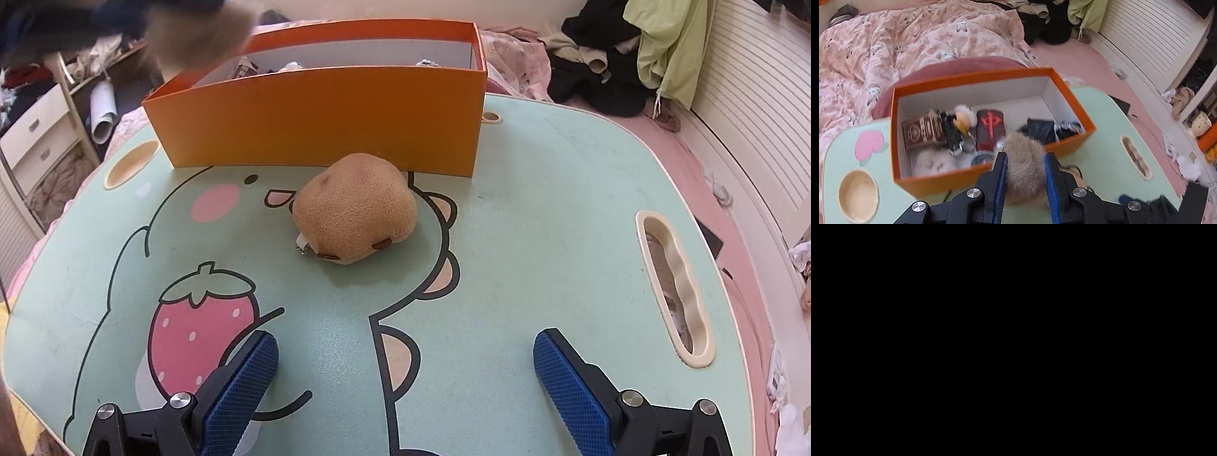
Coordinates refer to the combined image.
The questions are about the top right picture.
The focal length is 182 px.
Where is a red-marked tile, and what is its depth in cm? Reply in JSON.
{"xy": [990, 125], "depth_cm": 23.0}
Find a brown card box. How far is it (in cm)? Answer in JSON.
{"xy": [924, 132], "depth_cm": 20.4}
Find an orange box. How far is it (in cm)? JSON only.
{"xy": [937, 183], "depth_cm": 16.2}
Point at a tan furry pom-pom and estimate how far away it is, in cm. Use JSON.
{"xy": [1024, 165], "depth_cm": 10.7}
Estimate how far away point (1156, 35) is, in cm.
64.1
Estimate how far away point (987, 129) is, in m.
0.23
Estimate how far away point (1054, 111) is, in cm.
30.0
